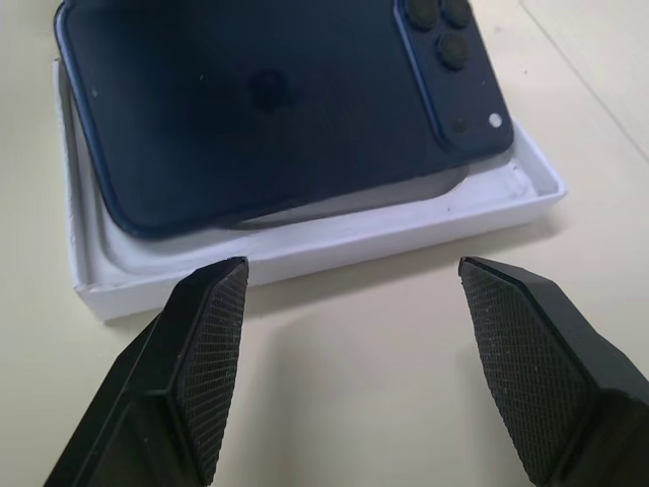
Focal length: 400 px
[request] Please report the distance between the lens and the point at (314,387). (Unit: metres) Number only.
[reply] 0.126
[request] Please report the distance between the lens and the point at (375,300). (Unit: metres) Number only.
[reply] 0.147
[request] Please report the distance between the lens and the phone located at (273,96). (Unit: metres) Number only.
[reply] 0.138
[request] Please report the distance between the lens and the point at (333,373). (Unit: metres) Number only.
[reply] 0.129
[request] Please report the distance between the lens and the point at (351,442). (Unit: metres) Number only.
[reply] 0.118
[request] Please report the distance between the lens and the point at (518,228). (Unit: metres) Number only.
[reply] 0.182
